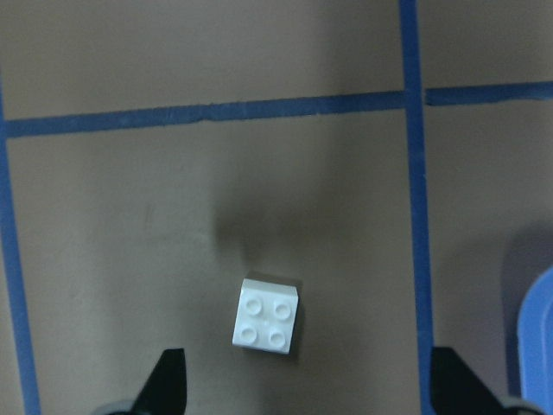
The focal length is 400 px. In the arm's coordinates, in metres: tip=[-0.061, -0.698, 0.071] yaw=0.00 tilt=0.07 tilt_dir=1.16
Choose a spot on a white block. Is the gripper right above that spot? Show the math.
White block: pixel (268, 304)
Where the gripper would land: (299, 308)
Offset right in the image ≈ -0.017 m
Offset up in the image ≈ 0.003 m
Image right, in the arm's axes = (cos(yaw), sin(yaw)) = (cos(0.00), sin(0.00)) = (1.000, 0.000)
Image up, in the arm's axes = (-sin(yaw), cos(yaw)) = (0.000, 1.000)
Move = offset right × image right + offset up × image up = -0.017 × (1.000, 0.000) + 0.003 × (0.000, 1.000) = (-0.017, 0.003) m
New position = tip + move = (-0.061, -0.698) + (-0.017, 0.003) = (-0.078, -0.695) m
Length of the move = √((-0.017)² + 0.003²) = 0.017 m
Lined up (within 0.02 m)? 0.017 < 0.02, so yes
